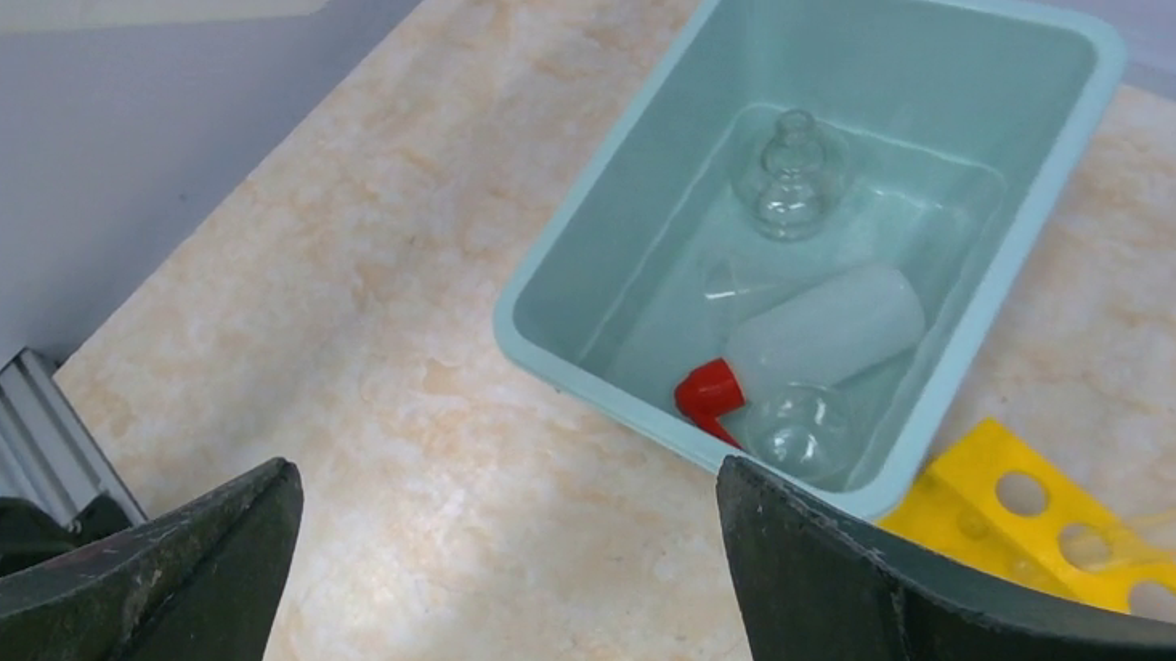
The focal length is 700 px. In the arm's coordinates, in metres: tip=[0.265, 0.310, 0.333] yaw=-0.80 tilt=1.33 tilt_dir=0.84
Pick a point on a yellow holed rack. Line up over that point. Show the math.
Yellow holed rack: at (1030, 563)
Where the gripper would land: (653, 631)
Offset right in the picture ~ 0.182 m
Offset up in the picture ~ 0.015 m
Picture right, in the arm's axes = (cos(yaw), sin(yaw)) = (cos(-0.80), sin(-0.80)) = (0.697, -0.717)
Picture up, in the arm's axes = (-sin(yaw), cos(yaw)) = (0.717, 0.697)
Move = offset right * picture right + offset up * picture up = 0.182 * (0.697, -0.717) + 0.015 * (0.717, 0.697) = (0.138, -0.120) m
New position = tip + move = (0.265, 0.310) + (0.138, -0.120) = (0.403, 0.190) m
Length of the move = sqrt(0.138**2 + (-0.120)**2) = 0.183 m
Lined up already (within 0.02 m)? 0.183 >= 0.02, so no
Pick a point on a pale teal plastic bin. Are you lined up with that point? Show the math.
Pale teal plastic bin: at (960, 82)
Where the gripper would land: (653, 631)
Offset right in the picture ~ 0.207 m
Offset up in the picture ~ 0.278 m
Picture right, in the arm's axes = (cos(yaw), sin(yaw)) = (cos(-0.80), sin(-0.80)) = (0.697, -0.717)
Picture up, in the arm's axes = (-sin(yaw), cos(yaw)) = (0.717, 0.697)
Move = offset right * picture right + offset up * picture up = 0.207 * (0.697, -0.717) + 0.278 * (0.717, 0.697) = (0.344, 0.045) m
New position = tip + move = (0.265, 0.310) + (0.344, 0.045) = (0.609, 0.355) m
Length of the move = sqrt(0.344**2 + 0.045**2) = 0.347 m
Lined up (within 0.02 m)? 0.347 >= 0.02, so no
